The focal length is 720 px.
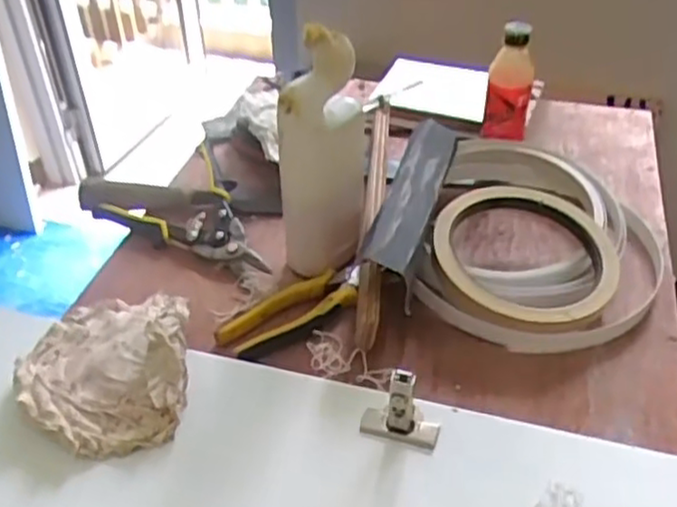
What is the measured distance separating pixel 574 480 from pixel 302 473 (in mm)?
212

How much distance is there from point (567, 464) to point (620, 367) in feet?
0.511

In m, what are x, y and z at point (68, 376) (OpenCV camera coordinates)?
(-0.237, 0.108, 0.633)

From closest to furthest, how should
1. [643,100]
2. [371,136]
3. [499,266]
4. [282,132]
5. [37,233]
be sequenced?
[282,132] → [499,266] → [371,136] → [643,100] → [37,233]

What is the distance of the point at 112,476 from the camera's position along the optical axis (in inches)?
23.00

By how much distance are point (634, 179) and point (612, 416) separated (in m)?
0.367

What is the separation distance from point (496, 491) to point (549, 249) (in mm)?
339

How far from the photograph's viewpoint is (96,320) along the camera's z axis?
0.698 meters

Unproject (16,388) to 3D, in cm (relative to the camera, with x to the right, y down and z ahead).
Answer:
(-27.1, 11.4, 60.6)

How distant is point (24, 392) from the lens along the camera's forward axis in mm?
604

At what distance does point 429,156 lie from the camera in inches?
31.97

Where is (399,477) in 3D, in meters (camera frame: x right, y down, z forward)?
(0.048, 0.176, 0.567)

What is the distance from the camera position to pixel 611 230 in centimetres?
81.9

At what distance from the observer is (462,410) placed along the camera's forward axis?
0.610m

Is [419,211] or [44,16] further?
[44,16]

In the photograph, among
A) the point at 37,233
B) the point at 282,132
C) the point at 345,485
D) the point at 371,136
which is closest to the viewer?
the point at 345,485

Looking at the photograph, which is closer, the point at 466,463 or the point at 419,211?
the point at 466,463

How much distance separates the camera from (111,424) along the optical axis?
1.964 ft

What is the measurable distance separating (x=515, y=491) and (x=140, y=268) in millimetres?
450

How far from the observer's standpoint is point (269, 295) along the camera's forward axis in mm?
751

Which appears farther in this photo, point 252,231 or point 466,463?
point 252,231

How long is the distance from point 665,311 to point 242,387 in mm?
417

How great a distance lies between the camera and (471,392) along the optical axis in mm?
661
